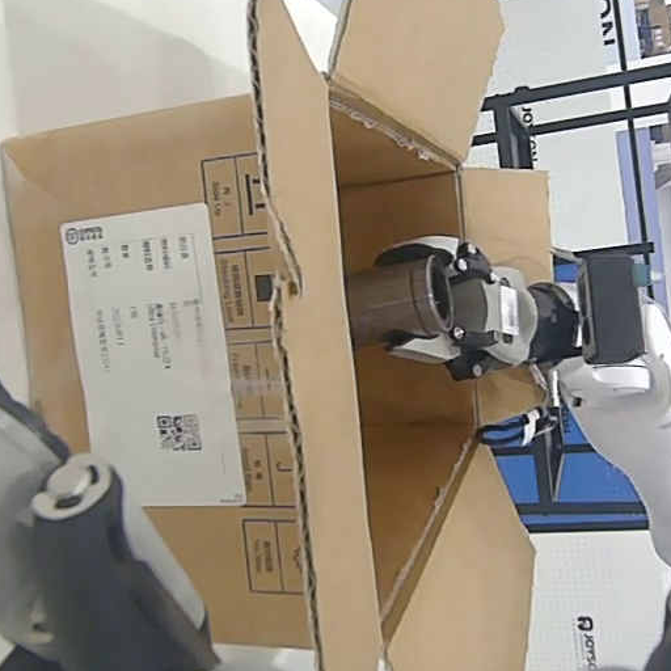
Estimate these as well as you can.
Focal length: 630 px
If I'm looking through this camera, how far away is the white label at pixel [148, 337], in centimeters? 26.6
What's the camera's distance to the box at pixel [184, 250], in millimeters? 257
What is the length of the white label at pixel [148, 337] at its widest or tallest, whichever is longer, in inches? 5.0
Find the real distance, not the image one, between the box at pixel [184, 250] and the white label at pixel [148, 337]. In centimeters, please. 4.2
